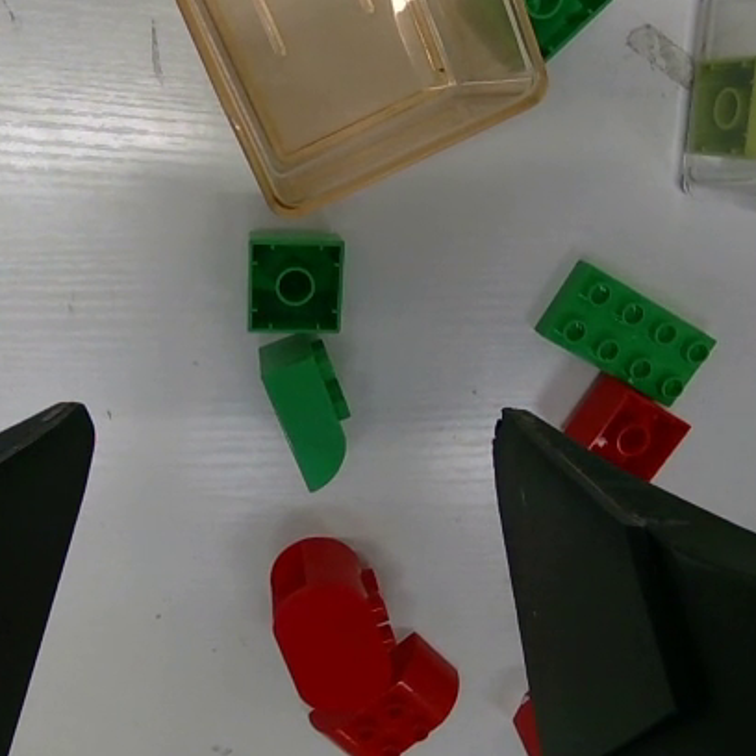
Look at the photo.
(1) What is the Euclidean distance from the gripper fingertips to the green square lego at <295, 267>? (Unit: metres)
Solution: 0.100 meters
(2) What side-to-side motion aligns the claw with the green curved lego at <302, 388>? (Unit: metres)
Solution: 0.003 meters right
(3) Moving forward 0.1 meters along where it's aimed, does the hand stay short of the green curved lego at <302, 388>? Reply YES or NO.
Solution: NO
